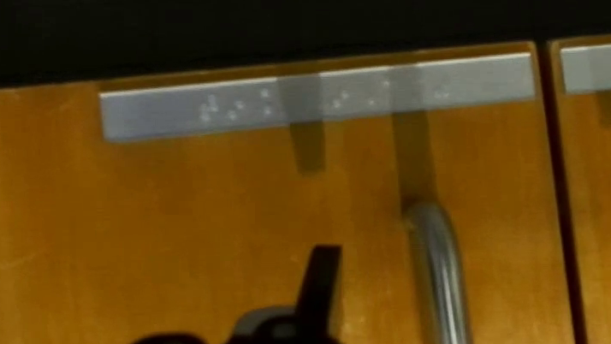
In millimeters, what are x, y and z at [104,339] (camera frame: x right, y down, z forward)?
(-55, 47, 183)

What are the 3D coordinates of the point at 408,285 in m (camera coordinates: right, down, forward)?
(0.030, 0.033, 0.181)

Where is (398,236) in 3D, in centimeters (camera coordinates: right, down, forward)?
(2.7, 1.9, 18.2)

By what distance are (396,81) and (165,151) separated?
7.0 centimetres

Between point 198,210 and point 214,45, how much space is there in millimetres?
357

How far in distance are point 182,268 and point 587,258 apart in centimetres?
12.0

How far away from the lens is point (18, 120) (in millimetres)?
190

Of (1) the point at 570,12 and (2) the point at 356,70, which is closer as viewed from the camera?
(2) the point at 356,70

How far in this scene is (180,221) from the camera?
18.6 centimetres

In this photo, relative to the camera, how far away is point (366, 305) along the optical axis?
180 mm

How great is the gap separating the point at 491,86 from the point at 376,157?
0.041 m

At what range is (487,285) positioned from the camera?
0.589 feet

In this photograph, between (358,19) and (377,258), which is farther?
(358,19)

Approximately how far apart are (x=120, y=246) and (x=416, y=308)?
0.282ft

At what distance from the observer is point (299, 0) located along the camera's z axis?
1.730 feet

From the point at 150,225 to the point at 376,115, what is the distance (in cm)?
7.2

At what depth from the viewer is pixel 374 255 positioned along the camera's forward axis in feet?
0.597

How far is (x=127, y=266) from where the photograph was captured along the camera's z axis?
0.185 m

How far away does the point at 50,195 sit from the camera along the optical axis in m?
0.188

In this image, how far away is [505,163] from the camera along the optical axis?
0.184 m
